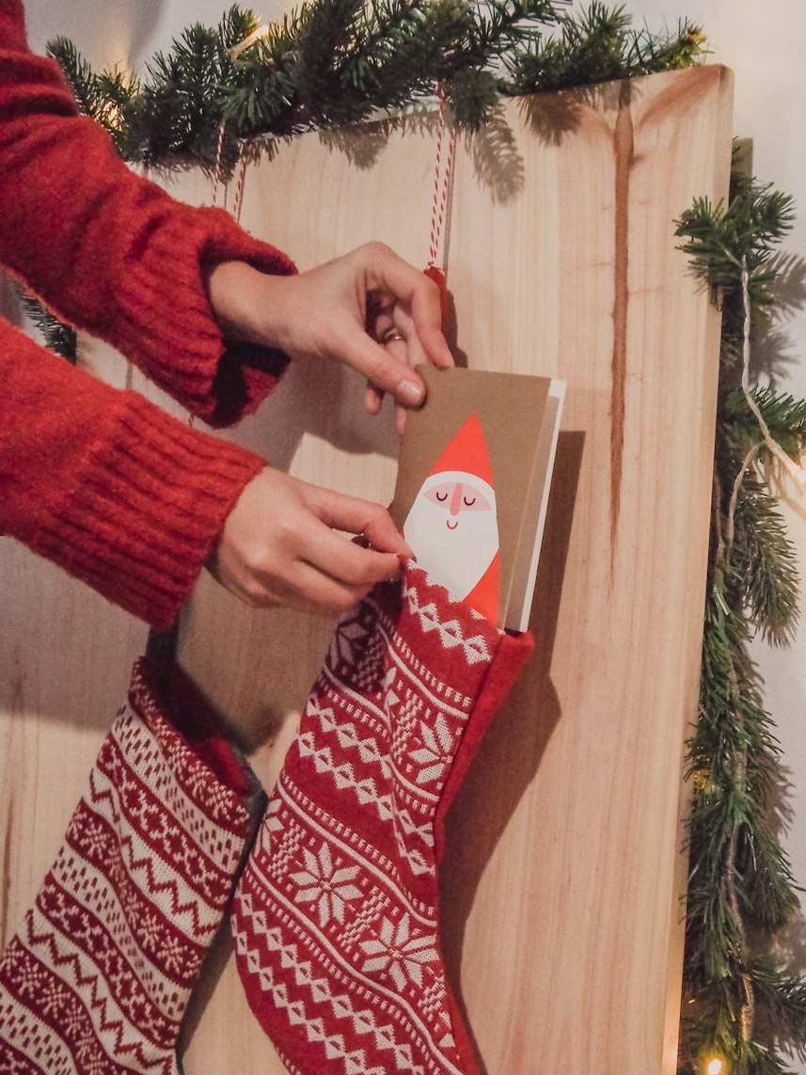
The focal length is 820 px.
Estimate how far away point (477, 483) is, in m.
0.607
